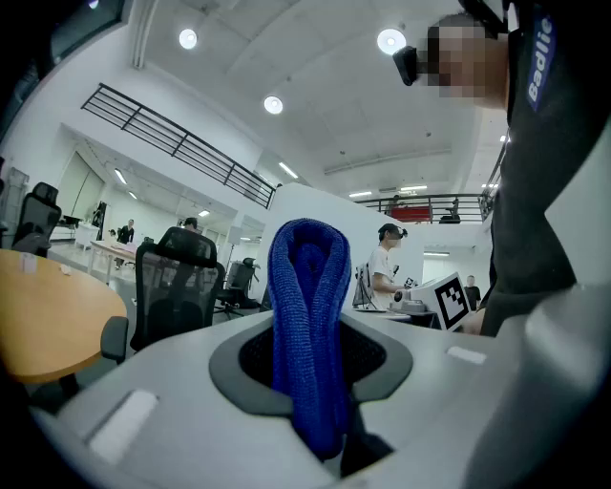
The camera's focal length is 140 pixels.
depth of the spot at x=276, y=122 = 4.25 meters
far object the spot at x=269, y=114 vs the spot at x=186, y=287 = The spot at x=269, y=114
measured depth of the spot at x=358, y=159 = 5.62 meters
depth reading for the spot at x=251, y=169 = 4.13 meters
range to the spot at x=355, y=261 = 2.37 meters
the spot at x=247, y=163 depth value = 4.01 meters
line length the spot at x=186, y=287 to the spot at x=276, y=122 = 5.74 meters
